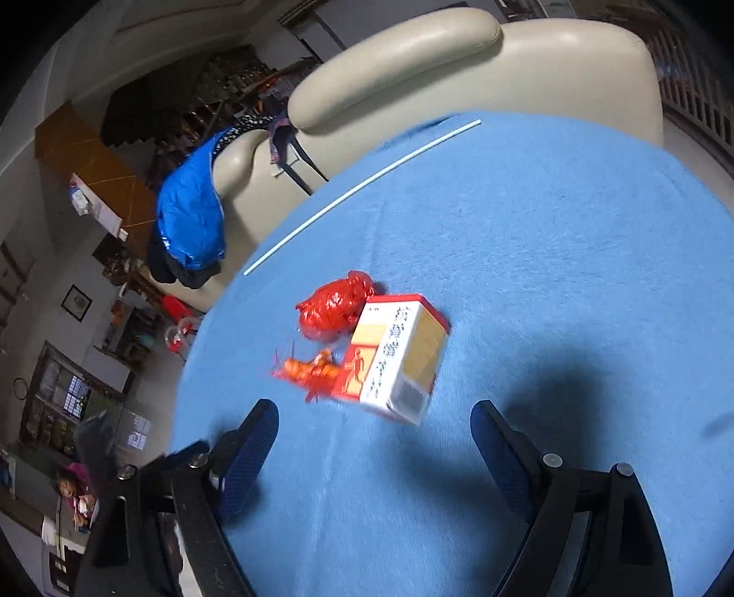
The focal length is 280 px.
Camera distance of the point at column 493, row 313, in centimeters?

About 20 centimeters.

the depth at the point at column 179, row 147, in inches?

About 83 inches from the camera.

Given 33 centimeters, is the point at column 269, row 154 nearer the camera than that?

nope

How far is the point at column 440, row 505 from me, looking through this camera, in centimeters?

It's 14 centimeters away.

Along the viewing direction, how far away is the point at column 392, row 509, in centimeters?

16 centimeters or so.

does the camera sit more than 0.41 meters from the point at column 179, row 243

yep

